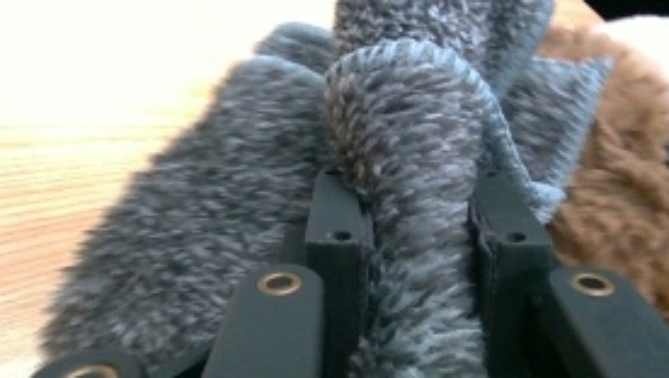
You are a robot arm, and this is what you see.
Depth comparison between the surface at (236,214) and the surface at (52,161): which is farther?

surface at (52,161)

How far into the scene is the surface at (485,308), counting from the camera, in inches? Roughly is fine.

3

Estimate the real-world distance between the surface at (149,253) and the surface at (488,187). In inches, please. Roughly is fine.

3

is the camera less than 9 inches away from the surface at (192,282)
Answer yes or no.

yes

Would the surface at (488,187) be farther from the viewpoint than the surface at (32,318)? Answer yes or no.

no

